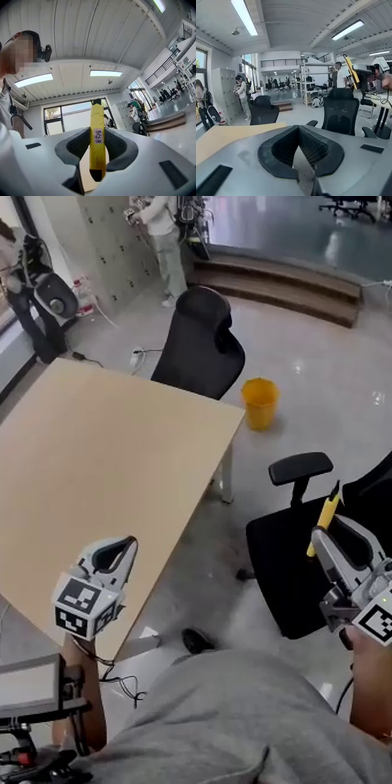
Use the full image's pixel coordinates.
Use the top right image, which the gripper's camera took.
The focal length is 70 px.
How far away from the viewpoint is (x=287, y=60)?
464.9cm

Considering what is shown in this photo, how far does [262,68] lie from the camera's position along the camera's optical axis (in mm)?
4651

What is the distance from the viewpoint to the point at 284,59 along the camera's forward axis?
457.9cm

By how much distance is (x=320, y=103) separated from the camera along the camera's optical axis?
2.83 meters

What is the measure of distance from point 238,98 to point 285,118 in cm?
216.5

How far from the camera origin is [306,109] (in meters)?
2.80

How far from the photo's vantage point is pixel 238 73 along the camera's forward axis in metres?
3.07

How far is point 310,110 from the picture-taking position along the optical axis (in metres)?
2.70

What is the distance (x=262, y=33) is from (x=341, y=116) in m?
3.14

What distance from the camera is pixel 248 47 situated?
96.65 inches

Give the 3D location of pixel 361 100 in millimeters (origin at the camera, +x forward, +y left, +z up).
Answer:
(1657, -2045, -99)

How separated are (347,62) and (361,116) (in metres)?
2.45

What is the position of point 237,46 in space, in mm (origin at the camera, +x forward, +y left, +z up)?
(2170, 2486, 2146)

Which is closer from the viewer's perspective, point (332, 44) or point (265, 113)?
point (265, 113)

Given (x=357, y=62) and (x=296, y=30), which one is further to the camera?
(x=357, y=62)

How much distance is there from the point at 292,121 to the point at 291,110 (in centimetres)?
74.8

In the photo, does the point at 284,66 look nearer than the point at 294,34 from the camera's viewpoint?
No
